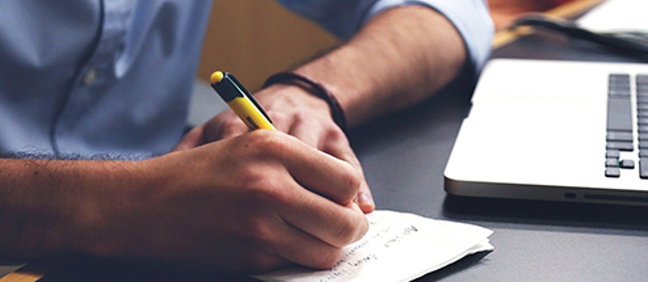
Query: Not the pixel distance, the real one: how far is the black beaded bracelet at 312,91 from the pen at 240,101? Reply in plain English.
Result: Around 22.5 centimetres.
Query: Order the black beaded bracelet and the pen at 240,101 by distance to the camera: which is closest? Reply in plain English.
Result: The pen sits closer.
